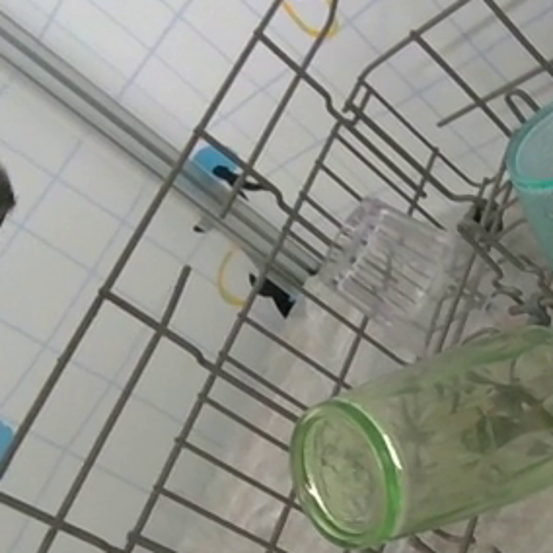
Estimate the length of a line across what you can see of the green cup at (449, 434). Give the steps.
Actual size: about 6.7 cm
Endpoints: (420, 361), (481, 512)
Apparent size = sqrt((481 - 420)^2 + (512 - 361)^2) = 163 px
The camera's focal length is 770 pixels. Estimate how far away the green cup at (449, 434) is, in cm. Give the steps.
Distance from the camera = focal length * actual size / apparent size = 770 * 6.7 / 163 = 31.7 cm
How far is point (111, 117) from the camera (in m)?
0.812
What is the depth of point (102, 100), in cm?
80.6
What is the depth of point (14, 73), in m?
0.779
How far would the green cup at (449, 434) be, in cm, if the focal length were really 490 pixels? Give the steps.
Distance from the camera = focal length * actual size / apparent size = 490 * 6.7 / 163 = 20.1 cm
